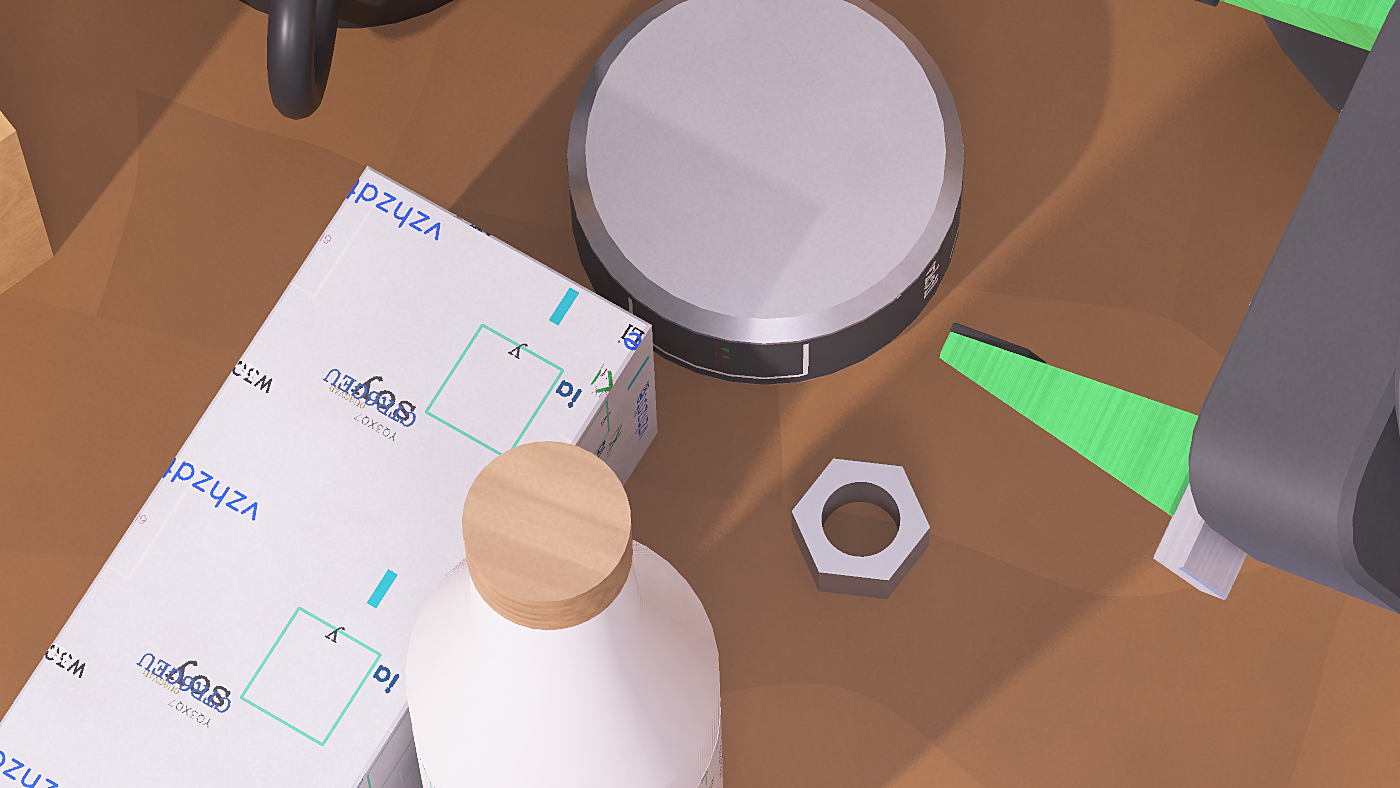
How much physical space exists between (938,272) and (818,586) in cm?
7.3

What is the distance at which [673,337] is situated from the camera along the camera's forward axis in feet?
4.522

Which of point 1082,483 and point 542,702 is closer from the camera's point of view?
point 542,702

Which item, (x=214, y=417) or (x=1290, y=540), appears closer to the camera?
(x=1290, y=540)

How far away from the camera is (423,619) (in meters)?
1.230

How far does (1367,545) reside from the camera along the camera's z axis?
1.001 meters

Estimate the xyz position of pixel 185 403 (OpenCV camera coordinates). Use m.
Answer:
(-0.111, 0.002, 1.397)

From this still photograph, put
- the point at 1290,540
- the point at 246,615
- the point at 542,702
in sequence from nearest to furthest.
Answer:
the point at 1290,540
the point at 542,702
the point at 246,615

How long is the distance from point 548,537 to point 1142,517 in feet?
0.892

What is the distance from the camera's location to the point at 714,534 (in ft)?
4.547

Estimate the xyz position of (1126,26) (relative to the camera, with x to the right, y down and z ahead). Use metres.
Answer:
(0.094, -0.081, 1.424)

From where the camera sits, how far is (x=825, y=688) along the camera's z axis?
54.11 inches

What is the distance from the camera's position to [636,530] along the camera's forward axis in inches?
54.58

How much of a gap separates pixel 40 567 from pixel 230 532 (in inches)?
3.36

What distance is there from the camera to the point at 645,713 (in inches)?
47.46

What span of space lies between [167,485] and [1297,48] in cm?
26.8

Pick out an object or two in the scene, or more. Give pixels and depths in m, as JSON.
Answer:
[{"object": "nut", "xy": [868, 489], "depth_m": 1.379}]

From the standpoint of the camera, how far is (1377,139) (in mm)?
1013
